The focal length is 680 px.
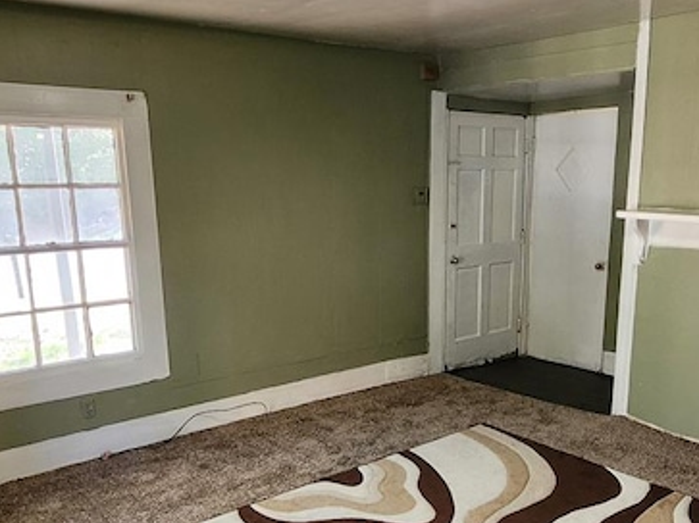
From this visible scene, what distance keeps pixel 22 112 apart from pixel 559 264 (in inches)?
156

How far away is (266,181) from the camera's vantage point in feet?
14.7

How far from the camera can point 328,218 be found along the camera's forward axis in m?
4.77

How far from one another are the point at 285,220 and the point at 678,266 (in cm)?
244

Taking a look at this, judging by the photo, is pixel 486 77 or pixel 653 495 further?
pixel 486 77

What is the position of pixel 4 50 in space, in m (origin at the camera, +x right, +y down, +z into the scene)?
(-1.65, -1.00, 3.59)

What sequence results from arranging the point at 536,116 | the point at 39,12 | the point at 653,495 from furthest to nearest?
1. the point at 536,116
2. the point at 39,12
3. the point at 653,495

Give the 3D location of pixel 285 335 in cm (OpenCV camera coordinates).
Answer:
(-42, 50, 462)

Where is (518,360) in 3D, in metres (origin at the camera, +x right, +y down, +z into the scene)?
(1.48, 0.86, 5.77)

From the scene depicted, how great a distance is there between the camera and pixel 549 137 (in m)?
5.64

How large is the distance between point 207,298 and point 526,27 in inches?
98.2

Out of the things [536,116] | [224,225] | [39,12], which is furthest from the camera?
[536,116]

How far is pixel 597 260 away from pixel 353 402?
2.25 m

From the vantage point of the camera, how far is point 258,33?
434 centimetres

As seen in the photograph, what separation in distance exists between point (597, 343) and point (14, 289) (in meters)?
4.07

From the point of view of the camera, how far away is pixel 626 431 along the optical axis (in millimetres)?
3914

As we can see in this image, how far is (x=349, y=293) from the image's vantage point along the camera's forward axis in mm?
4911

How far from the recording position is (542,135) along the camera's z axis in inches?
225

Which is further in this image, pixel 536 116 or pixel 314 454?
pixel 536 116

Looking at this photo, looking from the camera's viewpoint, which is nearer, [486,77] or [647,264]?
[647,264]

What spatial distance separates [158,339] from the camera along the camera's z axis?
4.09 metres

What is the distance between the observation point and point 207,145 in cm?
424

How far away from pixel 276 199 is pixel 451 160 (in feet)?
4.95
